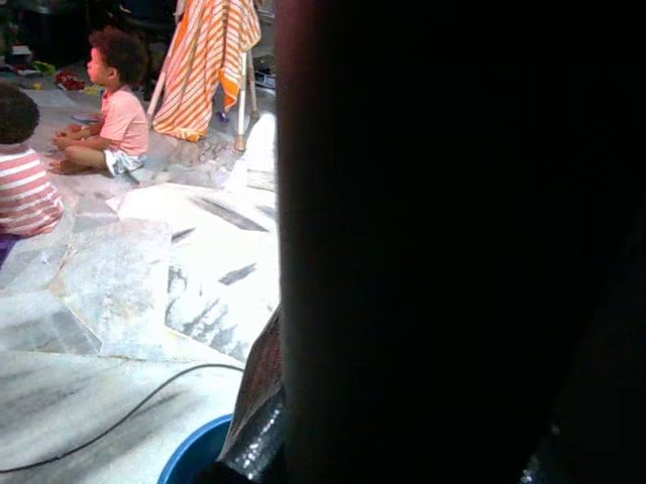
How far does the spot at [173, 232] lie from the point of view of this shot?
Options: 80.0 centimetres | 142.3 centimetres
142.3 centimetres
What's the camera depth reading for the spot at [74, 206]?
Options: 278.6 centimetres | 142.2 centimetres | 546.1 centimetres
142.2 centimetres
Where along the depth axis is the spot at [119, 281], counting from the camera?
Options: 300.2 centimetres | 73.3 centimetres | 187.6 centimetres | 117.2 centimetres
117.2 centimetres
Note to self: check how much farther the spot at [66, 306] is from the camera than the spot at [172, 432].
Options: 10.7 centimetres | 20.2 centimetres
20.2 centimetres
